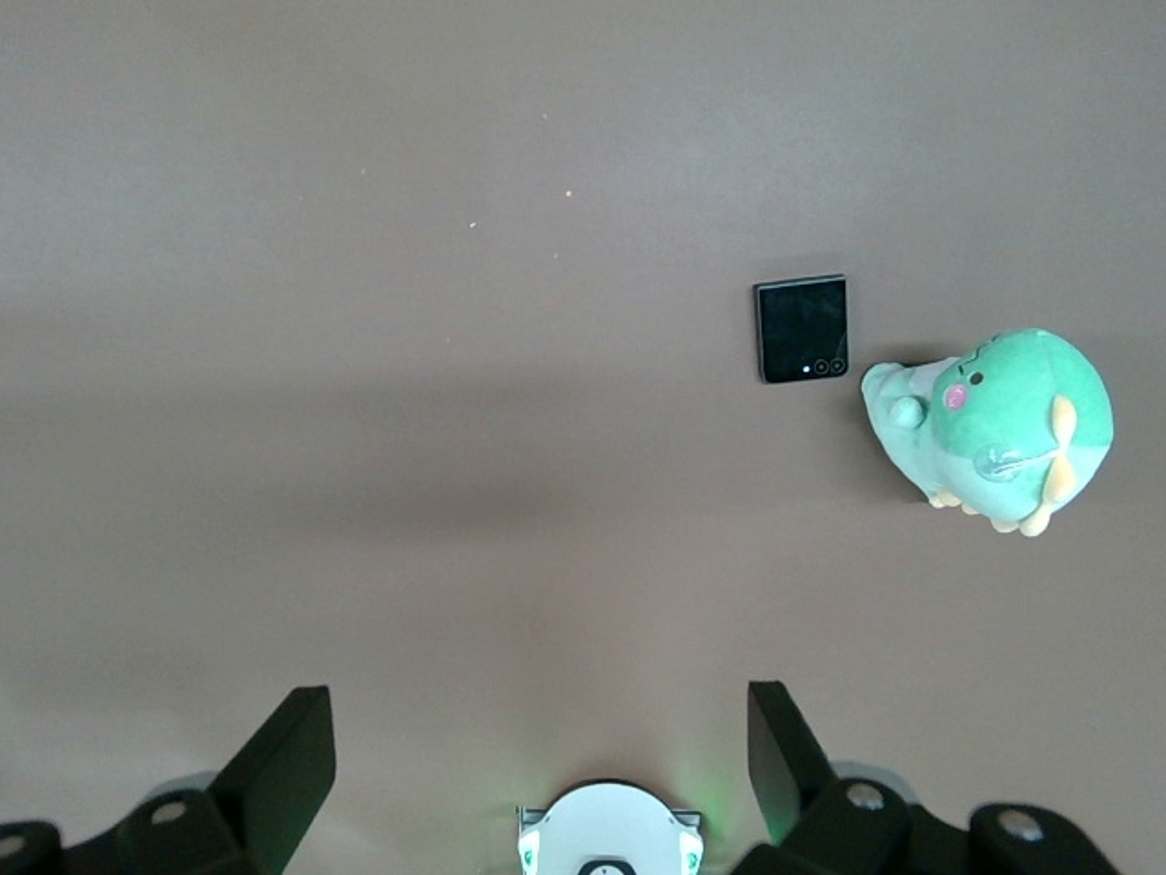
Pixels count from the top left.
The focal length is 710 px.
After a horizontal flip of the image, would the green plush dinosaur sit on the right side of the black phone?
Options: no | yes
no

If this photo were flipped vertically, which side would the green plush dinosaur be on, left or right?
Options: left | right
right

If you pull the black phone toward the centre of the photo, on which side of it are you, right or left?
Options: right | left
left

